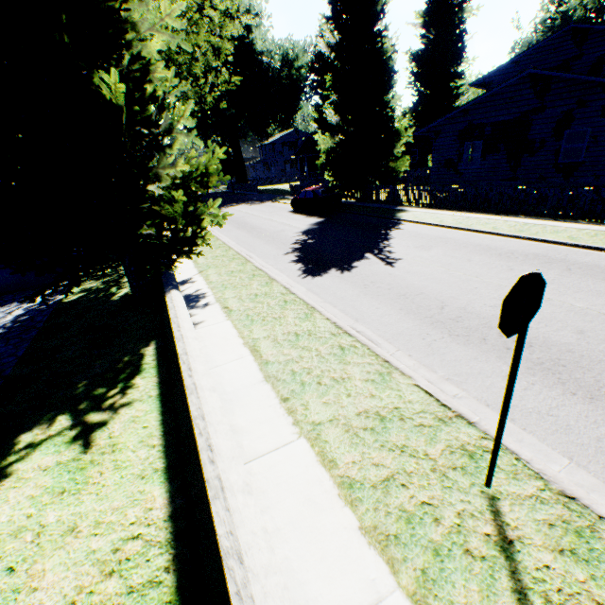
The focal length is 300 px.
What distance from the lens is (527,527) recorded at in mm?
2764

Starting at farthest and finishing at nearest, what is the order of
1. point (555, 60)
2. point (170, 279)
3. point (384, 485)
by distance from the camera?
point (555, 60) > point (170, 279) > point (384, 485)

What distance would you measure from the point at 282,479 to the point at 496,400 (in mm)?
3180

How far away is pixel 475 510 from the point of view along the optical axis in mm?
2930

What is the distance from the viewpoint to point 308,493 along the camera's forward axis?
326 centimetres

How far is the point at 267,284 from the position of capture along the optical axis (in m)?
9.24

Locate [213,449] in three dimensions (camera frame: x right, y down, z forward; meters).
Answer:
(-0.89, 1.46, 3.00)

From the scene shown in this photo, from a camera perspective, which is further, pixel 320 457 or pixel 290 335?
pixel 290 335

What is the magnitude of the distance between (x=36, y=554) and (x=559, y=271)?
37.1 ft

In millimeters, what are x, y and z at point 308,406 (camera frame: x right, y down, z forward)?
(90, 1522, 4406)

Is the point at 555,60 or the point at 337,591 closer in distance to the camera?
the point at 337,591

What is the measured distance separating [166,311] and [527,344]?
8130 millimetres

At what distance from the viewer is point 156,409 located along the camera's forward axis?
484 cm

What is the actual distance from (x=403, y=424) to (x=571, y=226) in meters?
12.6

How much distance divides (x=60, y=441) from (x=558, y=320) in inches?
349

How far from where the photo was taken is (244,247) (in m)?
14.5

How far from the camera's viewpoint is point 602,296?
6652mm

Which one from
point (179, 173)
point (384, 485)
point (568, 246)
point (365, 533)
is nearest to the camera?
point (365, 533)

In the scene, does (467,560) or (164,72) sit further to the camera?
(164,72)

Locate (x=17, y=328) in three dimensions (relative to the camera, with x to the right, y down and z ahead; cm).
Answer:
(-789, 72, 838)

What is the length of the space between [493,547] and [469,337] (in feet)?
12.3

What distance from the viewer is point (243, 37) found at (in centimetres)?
3969

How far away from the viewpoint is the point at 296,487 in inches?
131
